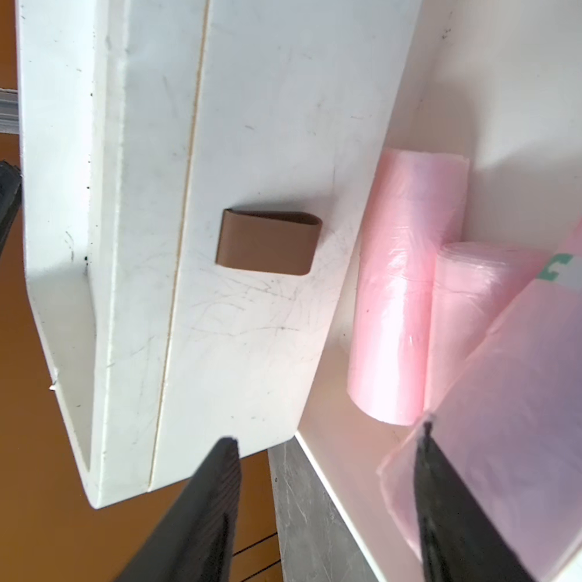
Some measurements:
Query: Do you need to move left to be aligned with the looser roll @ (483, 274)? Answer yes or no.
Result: no
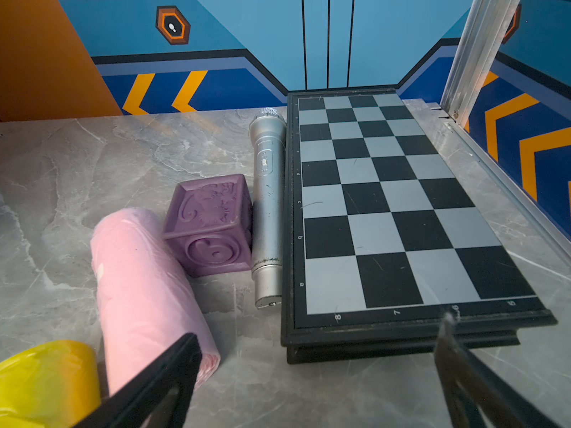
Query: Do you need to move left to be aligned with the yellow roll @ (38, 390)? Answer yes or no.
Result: yes
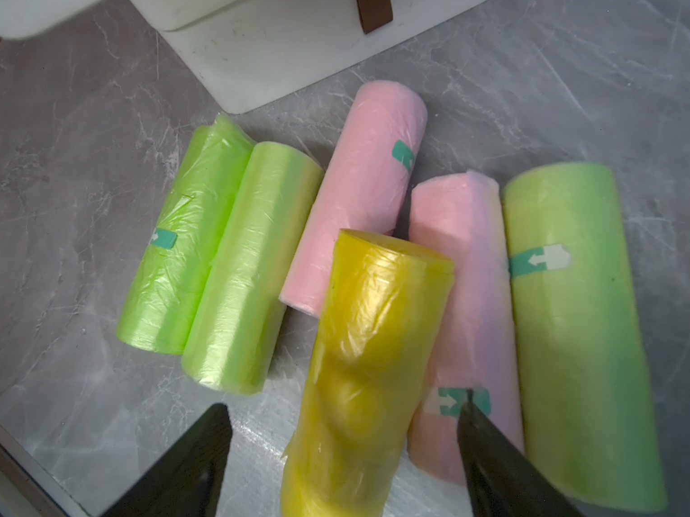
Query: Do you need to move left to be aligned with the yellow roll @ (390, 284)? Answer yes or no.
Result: no
